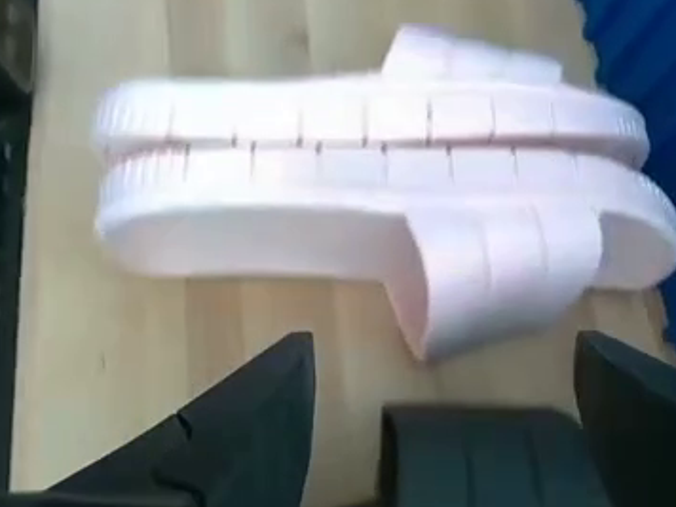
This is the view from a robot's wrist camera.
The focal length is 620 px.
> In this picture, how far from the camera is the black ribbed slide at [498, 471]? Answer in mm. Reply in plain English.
The estimated depth of the black ribbed slide at [498, 471] from the camera is 190 mm.
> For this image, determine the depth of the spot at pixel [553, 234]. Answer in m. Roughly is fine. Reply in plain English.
In camera coordinates, the spot at pixel [553, 234] has a depth of 0.22 m.
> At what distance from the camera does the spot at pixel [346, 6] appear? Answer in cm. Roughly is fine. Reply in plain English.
The camera is separated from the spot at pixel [346, 6] by 35 cm.
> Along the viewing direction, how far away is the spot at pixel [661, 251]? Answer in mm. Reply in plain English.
The spot at pixel [661, 251] appears at a camera distance of 249 mm.
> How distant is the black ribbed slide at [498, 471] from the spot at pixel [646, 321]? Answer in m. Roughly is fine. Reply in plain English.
The estimated distance from the black ribbed slide at [498, 471] to the spot at pixel [646, 321] is 0.16 m.
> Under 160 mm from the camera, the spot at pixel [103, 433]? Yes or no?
no
